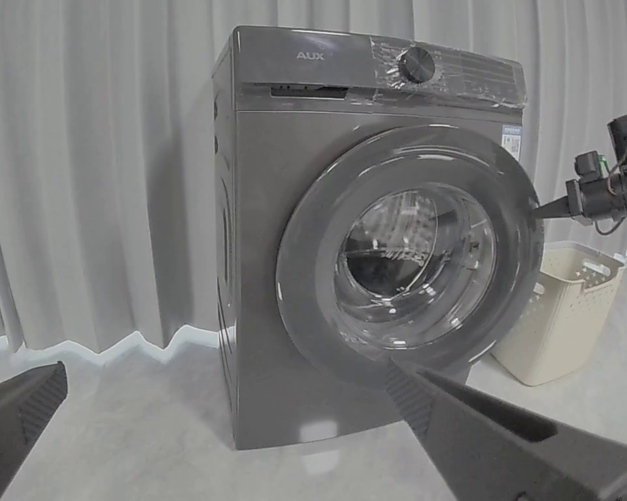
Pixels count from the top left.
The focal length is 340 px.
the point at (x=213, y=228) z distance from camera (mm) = 925
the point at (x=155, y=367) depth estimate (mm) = 923
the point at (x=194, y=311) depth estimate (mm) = 1035
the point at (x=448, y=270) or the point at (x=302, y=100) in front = point at (x=302, y=100)
